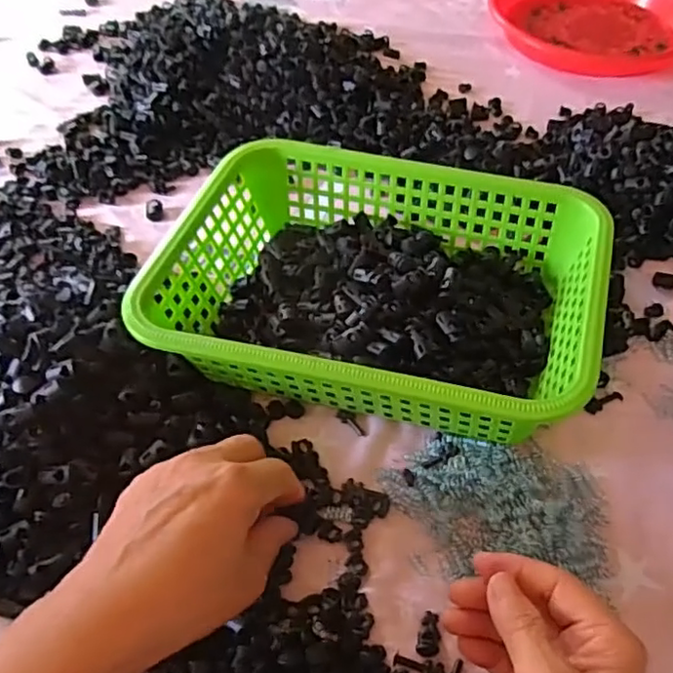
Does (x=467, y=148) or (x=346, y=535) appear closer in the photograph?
(x=346, y=535)

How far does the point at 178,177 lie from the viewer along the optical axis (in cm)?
63.1

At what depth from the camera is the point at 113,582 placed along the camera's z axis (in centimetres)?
25.4

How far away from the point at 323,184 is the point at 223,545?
0.332 m

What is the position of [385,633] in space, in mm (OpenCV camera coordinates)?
(28, 169, 332)

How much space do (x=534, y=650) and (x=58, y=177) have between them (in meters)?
0.576

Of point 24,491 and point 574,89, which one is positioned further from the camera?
point 574,89

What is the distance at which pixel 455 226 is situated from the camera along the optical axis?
19.98 inches

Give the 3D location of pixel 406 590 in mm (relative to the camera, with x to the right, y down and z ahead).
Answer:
(42, 152, 351)

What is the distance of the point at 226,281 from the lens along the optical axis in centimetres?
50.0

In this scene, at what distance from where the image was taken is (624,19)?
0.793 meters

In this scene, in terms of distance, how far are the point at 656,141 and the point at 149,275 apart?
458mm

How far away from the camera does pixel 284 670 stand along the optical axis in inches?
12.36

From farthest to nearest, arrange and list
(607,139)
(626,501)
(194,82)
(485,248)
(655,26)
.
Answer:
(655,26), (194,82), (607,139), (485,248), (626,501)

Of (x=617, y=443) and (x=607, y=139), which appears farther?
(x=607, y=139)

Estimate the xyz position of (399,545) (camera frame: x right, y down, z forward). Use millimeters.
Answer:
(40, 131, 371)

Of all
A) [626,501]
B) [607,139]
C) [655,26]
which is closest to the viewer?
[626,501]

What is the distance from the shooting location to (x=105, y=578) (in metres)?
0.256

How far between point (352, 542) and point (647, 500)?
195 millimetres

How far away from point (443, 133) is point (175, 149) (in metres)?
0.258

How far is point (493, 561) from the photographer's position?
0.292 meters

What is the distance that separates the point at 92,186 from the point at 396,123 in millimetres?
289

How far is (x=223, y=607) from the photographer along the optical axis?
274 millimetres
